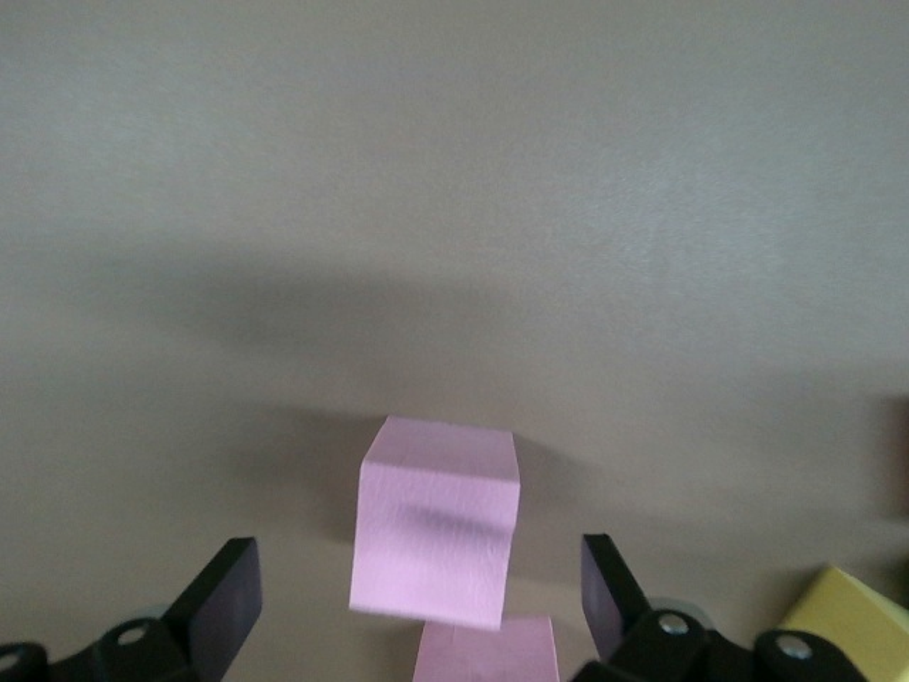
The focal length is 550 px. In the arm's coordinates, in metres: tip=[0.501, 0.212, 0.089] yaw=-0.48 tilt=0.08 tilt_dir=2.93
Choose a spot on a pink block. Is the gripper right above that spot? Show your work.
Pink block: at (441, 486)
Where the gripper would land: (433, 500)
Error right in the picture ≈ 0.002 m
Error up in the picture ≈ 0.005 m
Picture right, in the arm's axes = (cos(yaw), sin(yaw)) = (cos(-0.48), sin(-0.48)) = (0.887, -0.462)
Picture up, in the arm's axes = (-sin(yaw), cos(yaw)) = (0.462, 0.887)
Move = error right * picture right + error up * picture up = 0.002 * (0.887, -0.462) + 0.005 * (0.462, 0.887) = (0.004, 0.004) m
New position = tip + move = (0.501, 0.212) + (0.004, 0.004) = (0.505, 0.216) m
Distance to move = sqrt(0.004^2 + 0.004^2) = 0.006 m
Lined up (within 0.02 m)? 0.006 < 0.02, so yes
